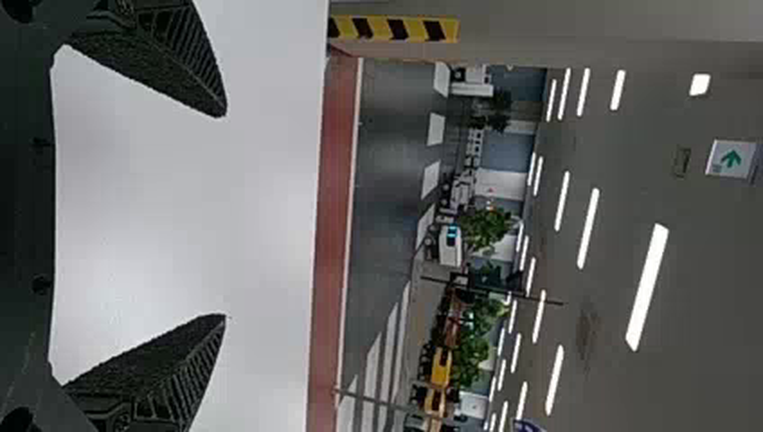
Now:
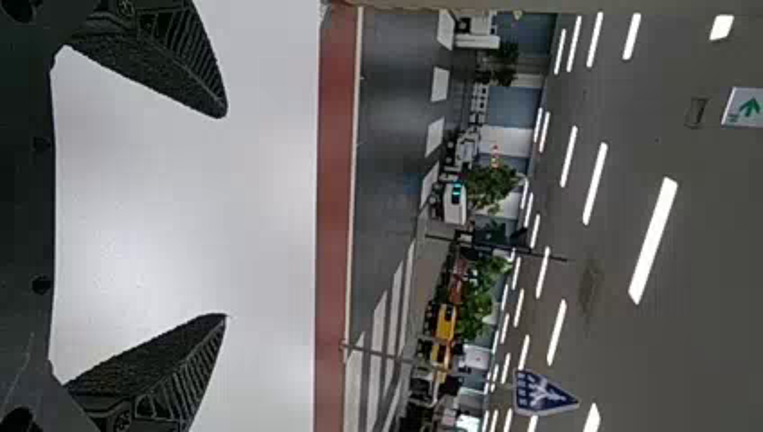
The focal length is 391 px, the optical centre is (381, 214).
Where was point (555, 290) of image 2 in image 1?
[551, 335]
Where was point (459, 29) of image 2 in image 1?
[455, 78]
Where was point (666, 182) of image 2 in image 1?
[658, 229]
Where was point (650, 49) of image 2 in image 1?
[635, 101]
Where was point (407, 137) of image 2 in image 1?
[404, 179]
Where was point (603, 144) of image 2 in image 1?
[595, 190]
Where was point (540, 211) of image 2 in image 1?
[536, 254]
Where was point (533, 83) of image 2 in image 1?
[526, 129]
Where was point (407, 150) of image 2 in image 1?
[403, 192]
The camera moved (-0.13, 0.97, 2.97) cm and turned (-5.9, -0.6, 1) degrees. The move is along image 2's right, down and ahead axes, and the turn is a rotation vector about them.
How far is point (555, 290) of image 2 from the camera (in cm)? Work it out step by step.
Same point in image 1: (551, 335)
Lens distortion: small
Corrected for the turn = (551, 335) rotated by (5.9, 0.6, -1) degrees = (553, 290)
Shift in x = 553 - 555 = -2 px, too small to triangulate
Estimated depth ≈ 762.5 cm
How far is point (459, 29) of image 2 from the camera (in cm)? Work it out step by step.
Same point in image 1: (455, 78)
Lens distortion: small
Corrected for the turn = (455, 78) rotated by (5.9, 0.6, -1) degrees = (460, 29)
Shift in x = 460 - 459 = 1 px, too small to triangulate
Estimated depth ≈ 839.0 cm
